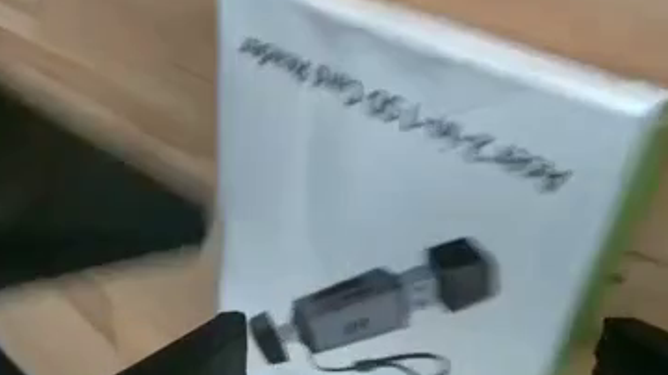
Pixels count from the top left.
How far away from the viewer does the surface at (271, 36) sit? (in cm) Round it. about 13 centimeters
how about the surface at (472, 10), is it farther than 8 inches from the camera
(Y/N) N
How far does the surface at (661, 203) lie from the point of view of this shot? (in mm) about 92 millimeters
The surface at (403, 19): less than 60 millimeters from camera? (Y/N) N
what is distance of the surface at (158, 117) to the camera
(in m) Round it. about 0.18 meters
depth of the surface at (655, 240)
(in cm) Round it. about 9 centimeters
